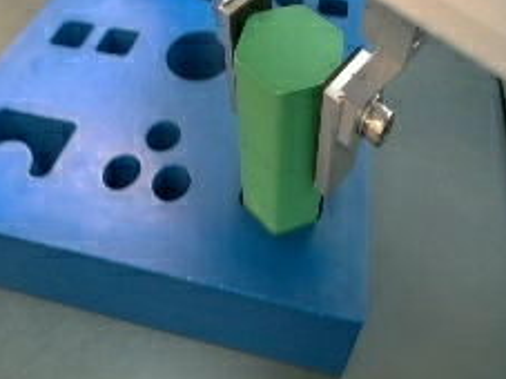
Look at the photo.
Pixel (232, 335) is 0.016m above the tabletop.
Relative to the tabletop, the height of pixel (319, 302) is 0.049m.
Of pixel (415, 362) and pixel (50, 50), pixel (415, 362) is lower.
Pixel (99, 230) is 0.050m above the tabletop.
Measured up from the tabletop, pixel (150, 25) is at 0.051m.
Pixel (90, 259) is 0.047m above the tabletop.
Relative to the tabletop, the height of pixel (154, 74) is 0.050m.
